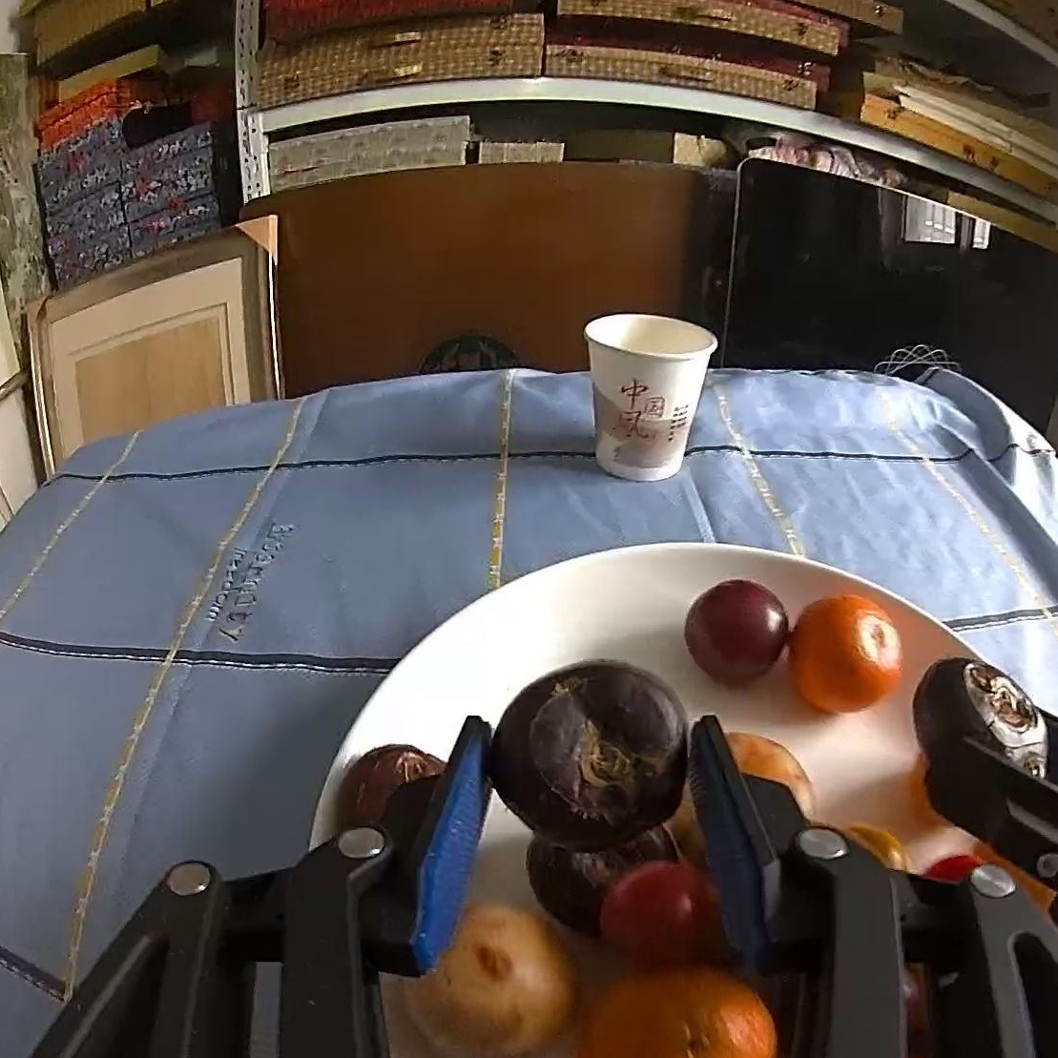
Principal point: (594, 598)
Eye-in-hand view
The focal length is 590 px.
- Locate the paper cup in 3D relative to the camera. Output x, y, z in millimetres, where the axes are x right, y down, z forward.
= (30, -117, 288)
